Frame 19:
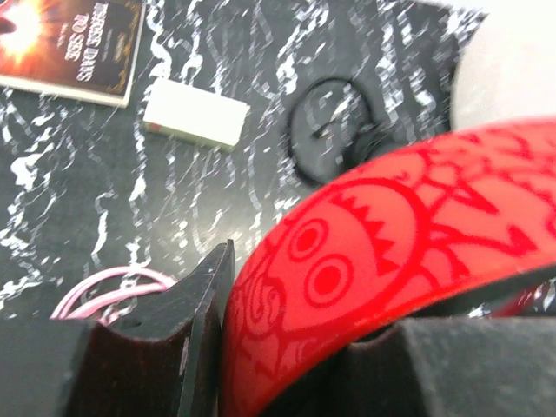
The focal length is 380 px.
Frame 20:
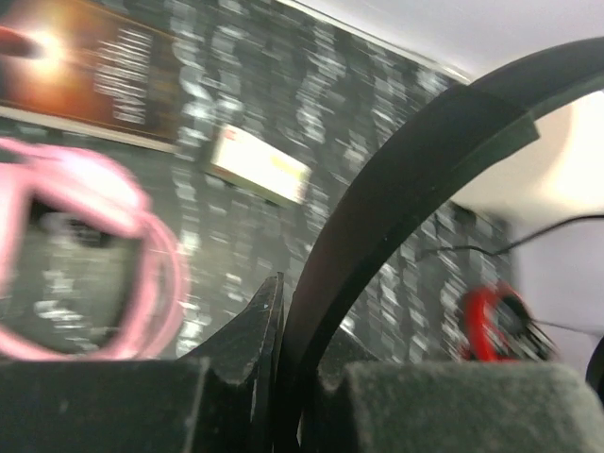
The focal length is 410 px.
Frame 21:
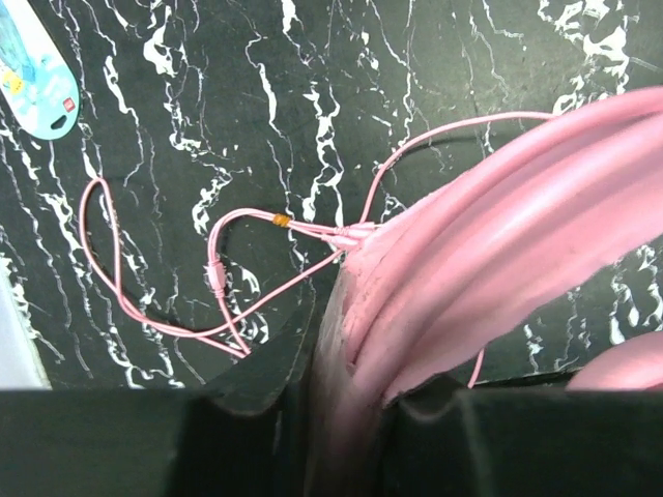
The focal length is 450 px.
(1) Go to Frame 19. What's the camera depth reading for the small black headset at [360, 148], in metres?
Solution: 0.489 m
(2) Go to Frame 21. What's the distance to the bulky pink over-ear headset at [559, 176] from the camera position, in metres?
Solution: 0.071 m
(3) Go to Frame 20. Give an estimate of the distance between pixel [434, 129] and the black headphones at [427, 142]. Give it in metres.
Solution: 0.003 m
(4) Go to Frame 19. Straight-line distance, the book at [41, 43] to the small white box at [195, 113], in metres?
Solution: 0.200 m
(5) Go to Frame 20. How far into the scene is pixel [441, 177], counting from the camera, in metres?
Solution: 0.061 m
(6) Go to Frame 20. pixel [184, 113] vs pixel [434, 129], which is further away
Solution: pixel [184, 113]
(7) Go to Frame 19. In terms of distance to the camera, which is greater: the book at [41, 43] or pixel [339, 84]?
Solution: pixel [339, 84]
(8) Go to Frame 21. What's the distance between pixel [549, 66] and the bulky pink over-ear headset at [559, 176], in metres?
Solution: 0.311 m
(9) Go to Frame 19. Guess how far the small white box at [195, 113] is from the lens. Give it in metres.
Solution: 0.442 m
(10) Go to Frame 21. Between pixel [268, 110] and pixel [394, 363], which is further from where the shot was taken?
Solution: pixel [268, 110]
